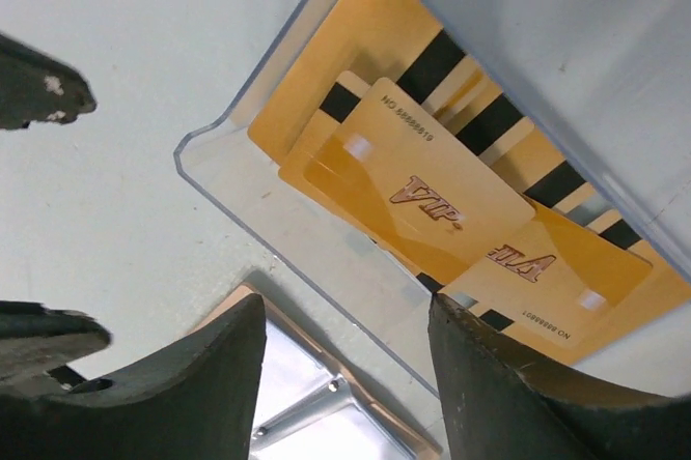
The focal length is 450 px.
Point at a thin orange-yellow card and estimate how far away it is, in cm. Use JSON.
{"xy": [394, 170], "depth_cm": 18.2}
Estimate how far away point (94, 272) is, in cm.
27.5
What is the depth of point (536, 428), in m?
0.064
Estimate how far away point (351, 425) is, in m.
0.266
